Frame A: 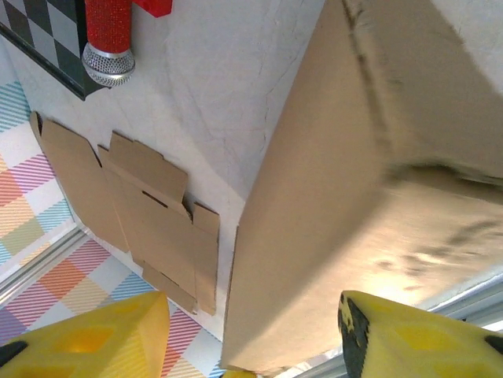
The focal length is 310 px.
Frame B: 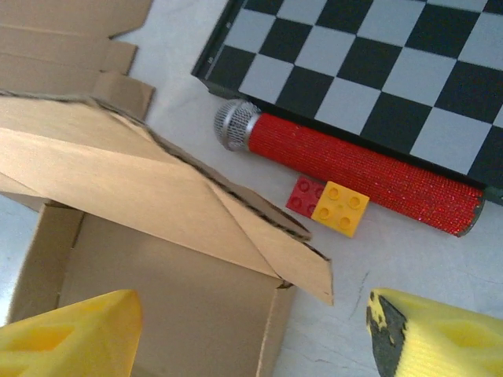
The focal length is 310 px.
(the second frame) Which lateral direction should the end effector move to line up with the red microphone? right
